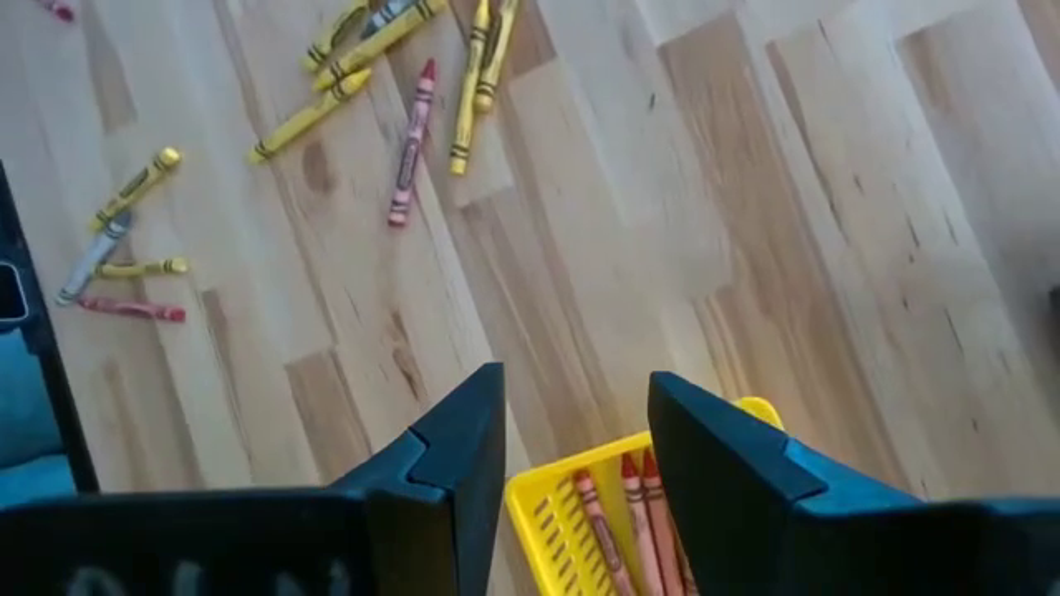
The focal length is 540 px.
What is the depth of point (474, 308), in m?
0.288
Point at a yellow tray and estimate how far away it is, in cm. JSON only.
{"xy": [542, 502], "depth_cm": 23.8}
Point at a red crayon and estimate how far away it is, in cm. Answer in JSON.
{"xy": [424, 90], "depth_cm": 28.8}
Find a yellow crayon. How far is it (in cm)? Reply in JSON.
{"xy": [168, 158], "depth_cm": 34.0}
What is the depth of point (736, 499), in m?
0.071
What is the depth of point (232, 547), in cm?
3.6
